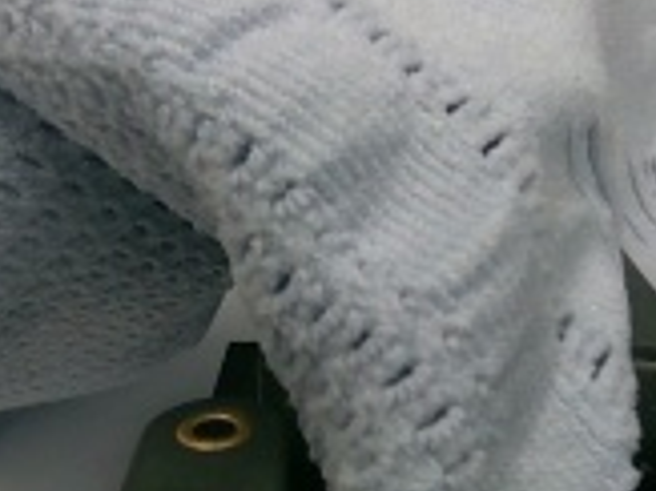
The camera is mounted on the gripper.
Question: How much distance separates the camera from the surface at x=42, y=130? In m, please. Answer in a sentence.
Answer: The distance between the lens and the surface at x=42, y=130 is 0.09 m.

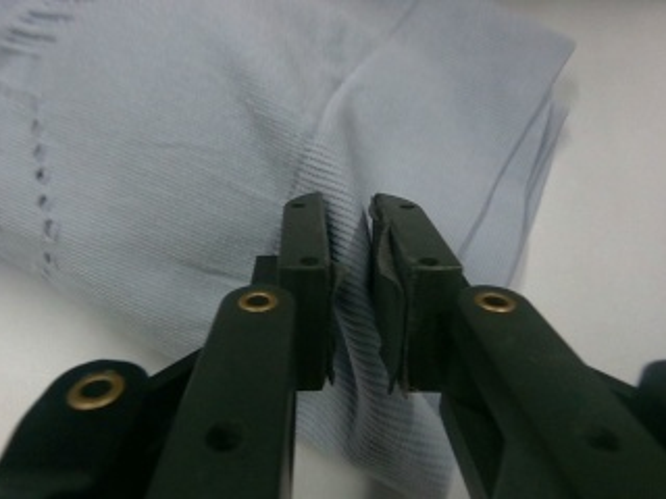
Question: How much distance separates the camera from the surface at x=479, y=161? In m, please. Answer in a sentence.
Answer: The distance between the lens and the surface at x=479, y=161 is 0.14 m.

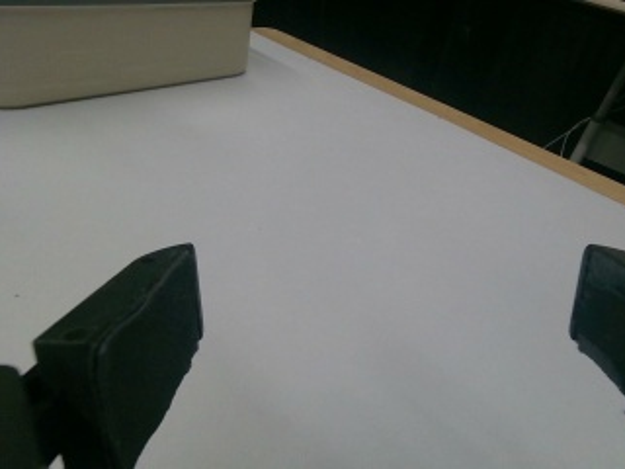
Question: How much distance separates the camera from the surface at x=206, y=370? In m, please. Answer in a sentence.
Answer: The distance between the lens and the surface at x=206, y=370 is 0.19 m.

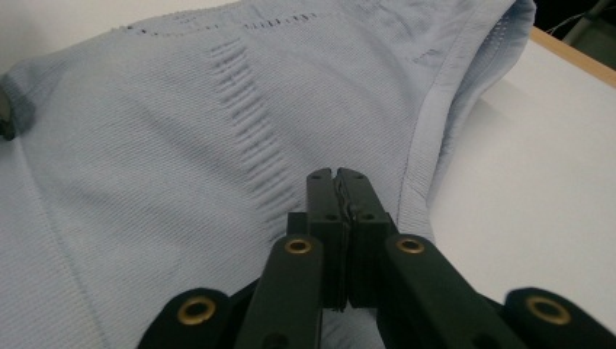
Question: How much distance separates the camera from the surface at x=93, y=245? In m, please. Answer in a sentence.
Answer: The distance between the lens and the surface at x=93, y=245 is 0.08 m.

